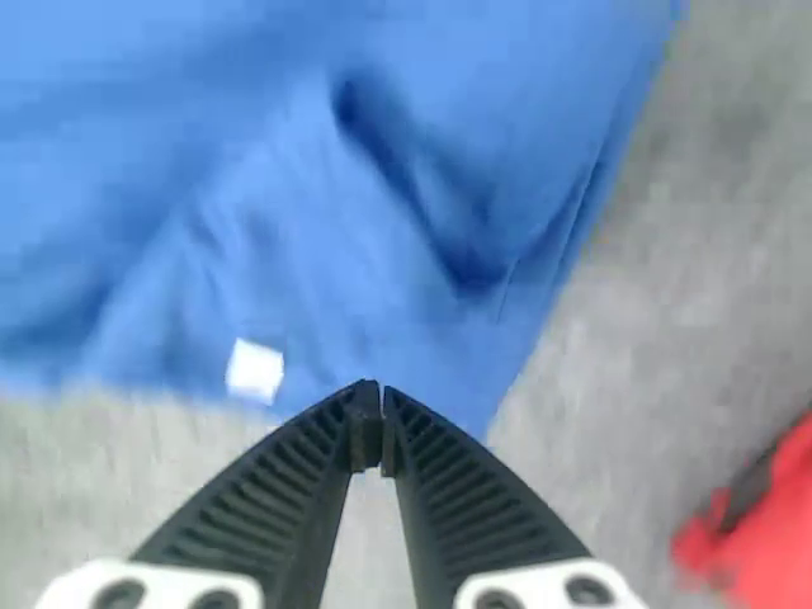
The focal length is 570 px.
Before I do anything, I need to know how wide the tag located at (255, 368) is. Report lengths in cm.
1.7 centimetres.
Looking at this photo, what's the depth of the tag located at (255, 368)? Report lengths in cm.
17.9 centimetres.
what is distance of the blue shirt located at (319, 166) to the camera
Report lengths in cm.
15.7 centimetres.
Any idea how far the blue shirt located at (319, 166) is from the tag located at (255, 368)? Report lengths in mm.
66 millimetres.
